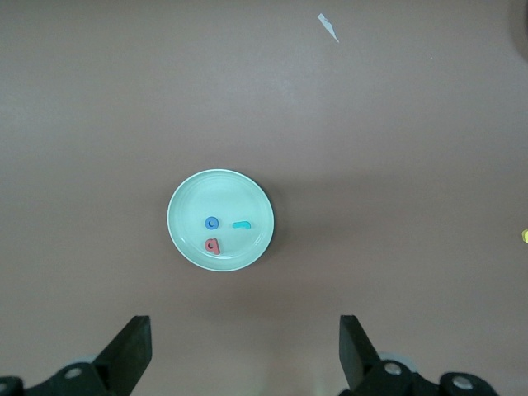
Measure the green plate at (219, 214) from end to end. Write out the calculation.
Actual size ≈ 19.7 cm
Opposite edges: (167, 220), (273, 220)
Size in pixels = 273 - 167 = 106 px
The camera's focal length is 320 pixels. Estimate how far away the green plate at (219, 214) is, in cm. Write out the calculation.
Distance = focal length × actual size / size in pixels = 320 × 19.7 / 106 = 59.5 cm
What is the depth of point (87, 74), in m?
0.563
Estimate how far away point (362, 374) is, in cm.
11.5
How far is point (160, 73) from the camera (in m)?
0.559
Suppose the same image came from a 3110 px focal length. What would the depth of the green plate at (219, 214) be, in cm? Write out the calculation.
Distance = focal length × actual size / size in pixels = 3110 × 19.7 / 106 = 578.0 cm
